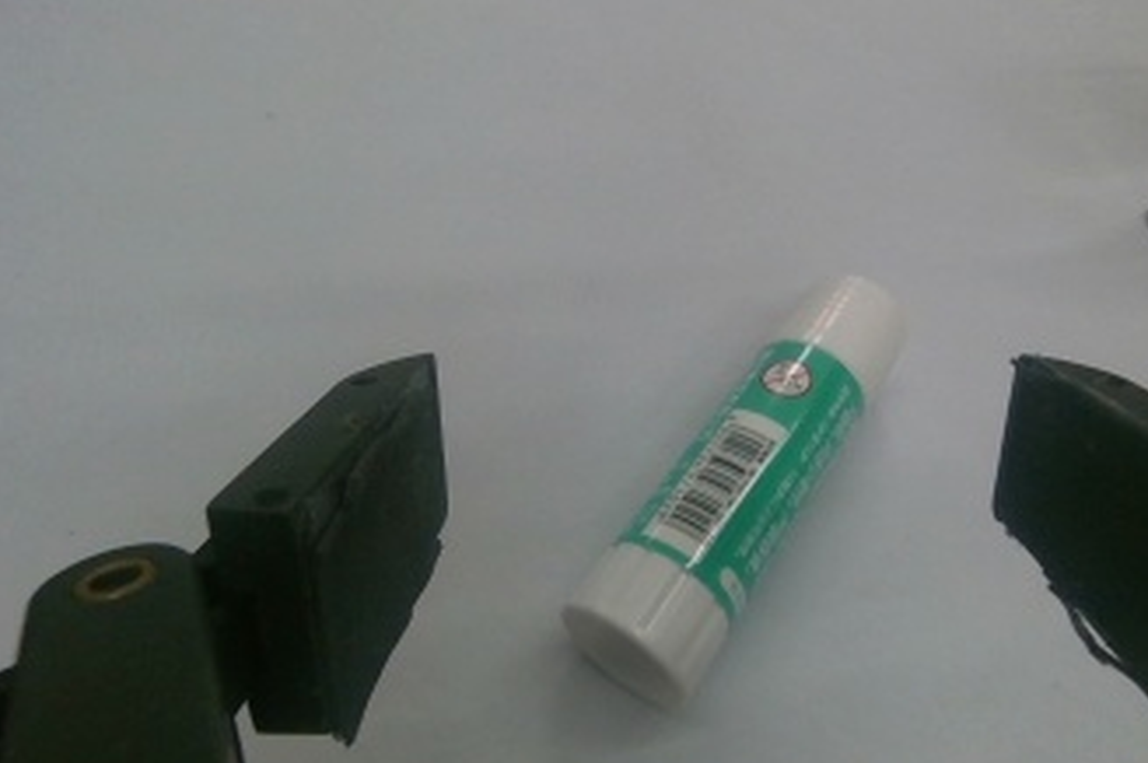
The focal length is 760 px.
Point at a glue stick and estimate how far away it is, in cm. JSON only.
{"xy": [656, 603], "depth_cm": 12.1}
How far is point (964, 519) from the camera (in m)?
0.169
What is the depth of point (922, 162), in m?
0.240
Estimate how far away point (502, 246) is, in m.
0.191
